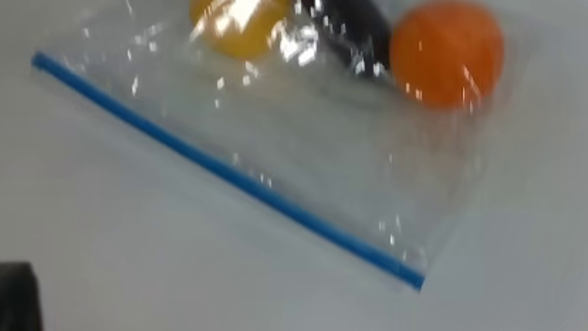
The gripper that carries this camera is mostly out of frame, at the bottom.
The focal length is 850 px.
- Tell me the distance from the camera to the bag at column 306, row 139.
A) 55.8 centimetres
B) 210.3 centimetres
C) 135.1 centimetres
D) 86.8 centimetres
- A)
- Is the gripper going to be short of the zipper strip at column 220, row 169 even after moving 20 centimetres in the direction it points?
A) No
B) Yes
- B)
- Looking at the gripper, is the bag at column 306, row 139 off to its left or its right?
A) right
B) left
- B)
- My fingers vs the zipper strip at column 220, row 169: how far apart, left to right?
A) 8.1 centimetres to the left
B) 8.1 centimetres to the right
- A)
